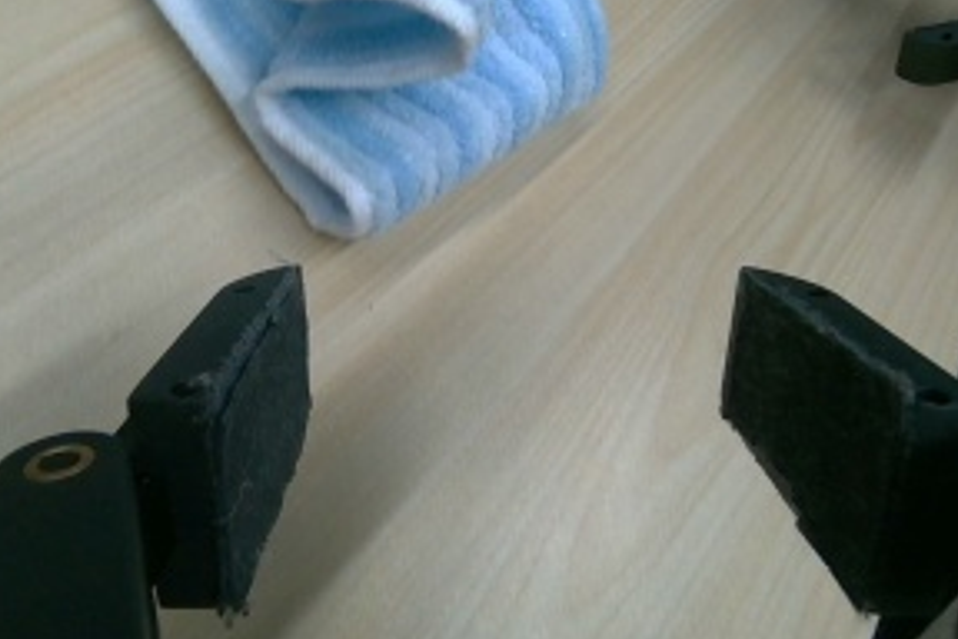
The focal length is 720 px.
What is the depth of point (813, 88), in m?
0.265
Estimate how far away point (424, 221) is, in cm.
17.4
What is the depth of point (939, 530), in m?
0.069
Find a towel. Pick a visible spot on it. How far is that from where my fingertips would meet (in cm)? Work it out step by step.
Where the fingertips would meet: at (517, 321), depth ≈ 11.4 cm
Towel: at (390, 71), depth ≈ 13.9 cm
Forward = object depth − fingertip depth = 13.9 − 11.4 = 2.5 cm
Right of the fingertips ≈ -2.2 cm
Down from the fingertips ≈ -4.6 cm
Distance = √(forward² + right² + down²) = √(2.5² + (-2.2)² + (-4.6)²) = 5.7 cm
